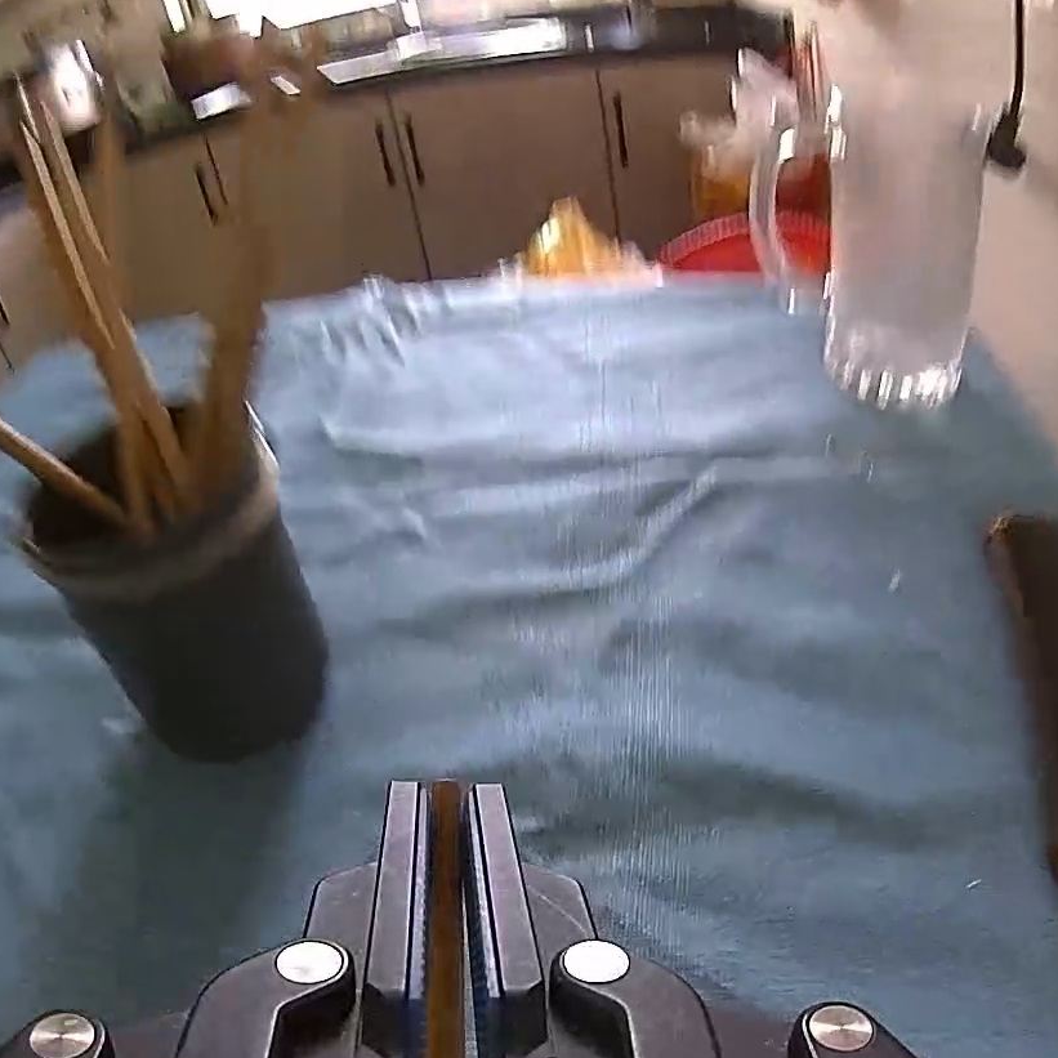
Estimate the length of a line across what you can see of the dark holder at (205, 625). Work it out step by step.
Actual size: about 7.0 cm
Opposite edges: (89, 637), (302, 575)
Size in the image = sqrt((302 - 89)^2 + (637 - 575)^2) = 222 px
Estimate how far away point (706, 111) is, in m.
1.098
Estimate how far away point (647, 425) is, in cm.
36.6
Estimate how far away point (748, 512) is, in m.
0.310
